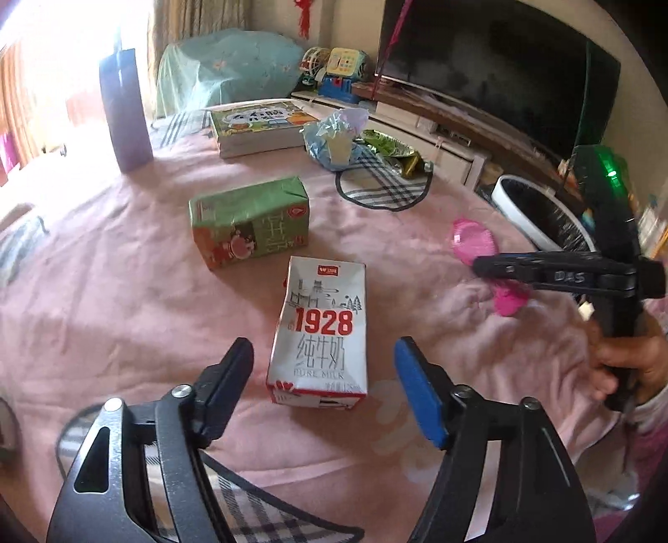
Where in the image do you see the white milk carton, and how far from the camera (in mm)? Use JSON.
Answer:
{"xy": [322, 330], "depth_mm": 124}

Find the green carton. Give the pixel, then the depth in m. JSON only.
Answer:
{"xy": [251, 221], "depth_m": 0.167}

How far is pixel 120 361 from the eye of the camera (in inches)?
5.01

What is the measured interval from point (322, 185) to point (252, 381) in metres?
0.21

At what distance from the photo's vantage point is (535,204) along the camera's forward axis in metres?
0.33

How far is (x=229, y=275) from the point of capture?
183mm

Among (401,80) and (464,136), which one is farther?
(401,80)

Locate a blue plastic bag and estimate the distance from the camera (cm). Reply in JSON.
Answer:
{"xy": [334, 138], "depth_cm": 24.9}

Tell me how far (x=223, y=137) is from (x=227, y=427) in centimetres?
31.8

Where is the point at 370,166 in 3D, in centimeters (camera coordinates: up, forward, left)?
(13.9, 30.8, -6.3)

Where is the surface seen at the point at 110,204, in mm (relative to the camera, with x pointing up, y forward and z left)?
(88, 231, 262)

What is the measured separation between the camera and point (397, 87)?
1.12 metres

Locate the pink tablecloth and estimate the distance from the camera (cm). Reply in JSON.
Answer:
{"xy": [125, 300], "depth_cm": 15.6}

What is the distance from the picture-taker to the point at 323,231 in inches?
8.67

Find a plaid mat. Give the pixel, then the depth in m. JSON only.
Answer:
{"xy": [384, 188], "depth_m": 0.278}

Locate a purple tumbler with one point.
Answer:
(125, 108)

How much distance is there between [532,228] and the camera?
226mm

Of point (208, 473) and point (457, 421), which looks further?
point (208, 473)

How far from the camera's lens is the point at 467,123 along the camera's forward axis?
0.84 meters

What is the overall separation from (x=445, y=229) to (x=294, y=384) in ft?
0.71

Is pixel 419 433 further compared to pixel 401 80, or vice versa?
pixel 401 80

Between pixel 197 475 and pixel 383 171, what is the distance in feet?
1.10

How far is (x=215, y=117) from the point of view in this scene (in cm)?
34.5
